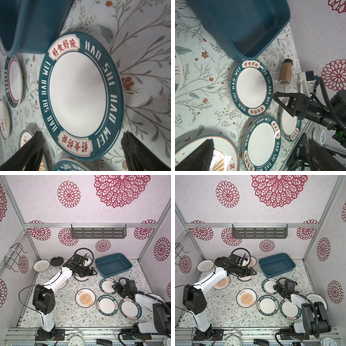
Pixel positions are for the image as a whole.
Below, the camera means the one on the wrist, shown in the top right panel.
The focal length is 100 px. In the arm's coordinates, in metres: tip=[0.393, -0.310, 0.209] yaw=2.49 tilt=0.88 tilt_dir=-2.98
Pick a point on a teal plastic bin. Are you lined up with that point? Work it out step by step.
Teal plastic bin: pixel (249, 23)
Spot straight below the gripper: (205, 118)
Error right in the picture ≈ 0.119 m
Error up in the picture ≈ 0.301 m
Picture right, in the arm's axes = (cos(yaw), sin(yaw)) = (cos(2.49), sin(2.49)) = (-0.795, 0.606)
Picture up, in the arm's axes = (-sin(yaw), cos(yaw)) = (-0.606, -0.795)
Move = error right × picture right + error up × picture up = 0.119 × (-0.795, 0.606) + 0.301 × (-0.606, -0.795) = (-0.277, -0.167) m
Goal = tip + move = (0.393, -0.310) + (-0.277, -0.167) = (0.116, -0.477) m
Distance to move = √((-0.277)² + (-0.167)²) = 0.323 m
Lined up (within 0.02 m)? 0.323 ≥ 0.02, so no
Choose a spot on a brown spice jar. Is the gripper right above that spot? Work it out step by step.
Brown spice jar: pixel (285, 72)
Spot straight below the gripper: (205, 118)
Error right in the picture ≈ 0.297 m
Error up in the picture ≈ 0.157 m
Picture right, in the arm's axes = (cos(yaw), sin(yaw)) = (cos(2.49), sin(2.49)) = (-0.795, 0.606)
Picture up, in the arm's axes = (-sin(yaw), cos(yaw)) = (-0.606, -0.795)
Move = error right × picture right + error up × picture up = 0.297 × (-0.795, 0.606) + 0.157 × (-0.606, -0.795) = (-0.331, 0.055) m
Goal = tip + move = (0.393, -0.310) + (-0.331, 0.055) = (0.062, -0.255) m
Distance to move = √((-0.331)² + 0.055²) = 0.336 m
Lined up (within 0.02 m)? 0.336 ≥ 0.02, so no
